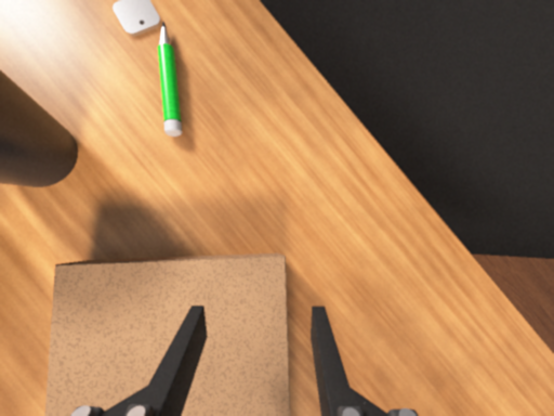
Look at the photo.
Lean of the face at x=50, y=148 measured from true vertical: 7°
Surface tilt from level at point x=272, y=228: 0°
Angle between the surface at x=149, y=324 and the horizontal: 0°
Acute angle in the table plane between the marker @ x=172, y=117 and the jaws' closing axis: 83°
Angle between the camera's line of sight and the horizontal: 79°
